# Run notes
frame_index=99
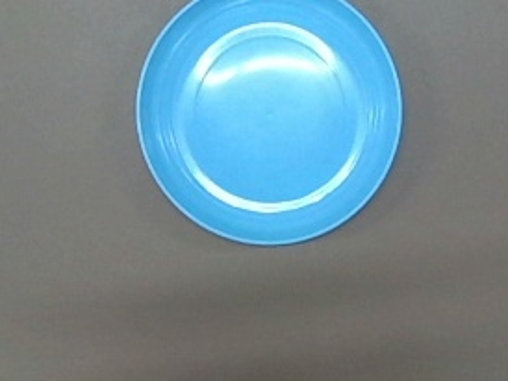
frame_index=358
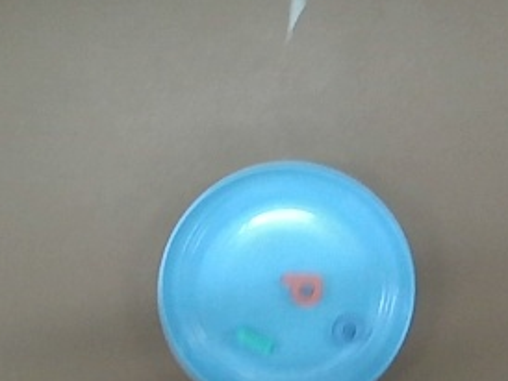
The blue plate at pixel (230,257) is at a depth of 566 millimetres.
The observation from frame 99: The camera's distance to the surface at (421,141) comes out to 561 millimetres.
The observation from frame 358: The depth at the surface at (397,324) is 555 millimetres.
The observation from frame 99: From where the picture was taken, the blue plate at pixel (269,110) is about 558 millimetres away.
